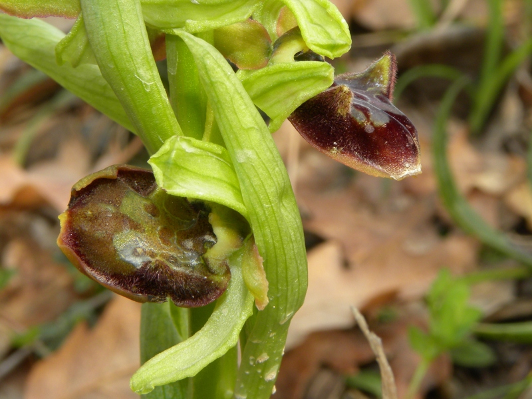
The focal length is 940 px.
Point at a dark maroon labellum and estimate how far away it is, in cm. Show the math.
Pixel: (141, 239)
Edge pixels: (70, 197), (225, 289)
Size in the image = √((225 - 70)² + (289 - 197)²) = 180 px
True size ≈ 1.3 cm
Depth = focal length · true size / size in the image = 940 · 1.3 / 180 = 6.8 cm
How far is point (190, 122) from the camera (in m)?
0.070
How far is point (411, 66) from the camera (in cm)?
18.3
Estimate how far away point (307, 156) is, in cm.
17.0
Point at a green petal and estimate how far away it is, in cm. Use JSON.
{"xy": [286, 87], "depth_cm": 6.5}
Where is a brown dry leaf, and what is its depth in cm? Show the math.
Pixel: (372, 278)
Edge pixels: (292, 320), (475, 243)
Size in the image = √((475 - 292)² + (320 - 243)²) = 199 px
True size ≈ 2.8 cm
Depth = focal length · true size / size in the image = 940 · 2.8 / 199 = 13.2 cm
